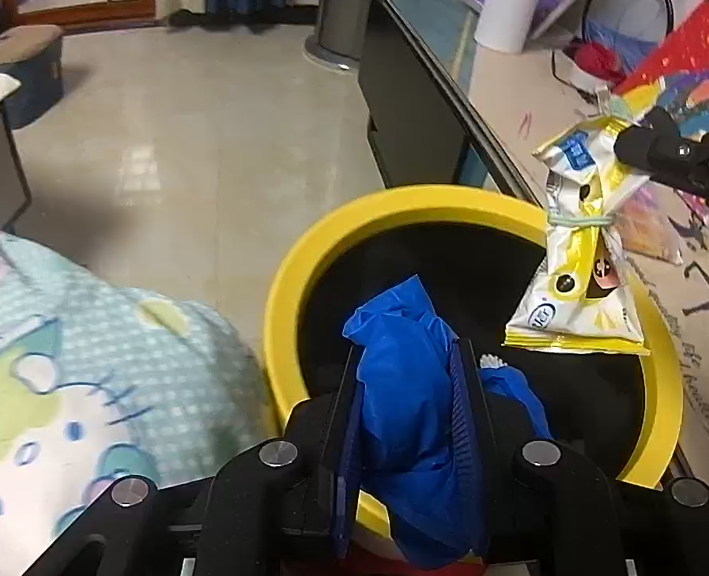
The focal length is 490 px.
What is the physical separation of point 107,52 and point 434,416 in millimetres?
1987

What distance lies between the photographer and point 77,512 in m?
0.135

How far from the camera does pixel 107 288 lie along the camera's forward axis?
0.682 ft

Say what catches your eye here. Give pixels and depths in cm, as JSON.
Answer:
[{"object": "crumpled blue bag", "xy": [407, 376], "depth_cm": 10.4}, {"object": "yellow-and-white snack packet", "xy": [582, 259], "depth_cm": 19.1}, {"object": "patterned blanket", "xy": [89, 376], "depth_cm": 16.8}, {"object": "yellow bin", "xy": [281, 314], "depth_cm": 27.5}]

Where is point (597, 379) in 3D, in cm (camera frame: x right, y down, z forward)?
(18.3, 7.3, 33.5)

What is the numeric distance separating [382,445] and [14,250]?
0.757 feet

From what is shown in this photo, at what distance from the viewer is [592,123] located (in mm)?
185

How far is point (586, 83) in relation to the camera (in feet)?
2.419

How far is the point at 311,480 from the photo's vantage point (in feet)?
0.252

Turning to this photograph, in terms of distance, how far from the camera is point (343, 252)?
1.088 ft

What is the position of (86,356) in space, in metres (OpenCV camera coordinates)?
(-0.109, 0.029, 0.175)

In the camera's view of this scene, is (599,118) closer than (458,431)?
No

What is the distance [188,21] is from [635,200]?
193.5 cm

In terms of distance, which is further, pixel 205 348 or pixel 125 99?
pixel 125 99

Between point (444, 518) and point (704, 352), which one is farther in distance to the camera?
point (704, 352)

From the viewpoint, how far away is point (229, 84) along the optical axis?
145.4 centimetres

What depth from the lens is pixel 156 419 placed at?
0.549ft

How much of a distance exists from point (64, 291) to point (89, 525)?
0.533 feet
